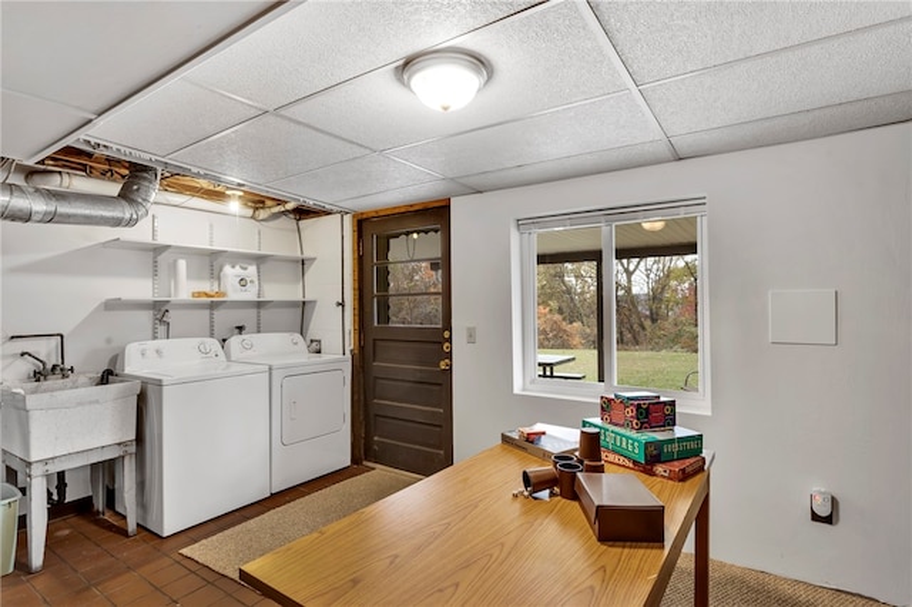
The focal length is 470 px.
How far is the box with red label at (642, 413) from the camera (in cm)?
177.4
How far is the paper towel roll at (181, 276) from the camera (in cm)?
351.8
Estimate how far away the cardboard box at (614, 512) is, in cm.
118.0
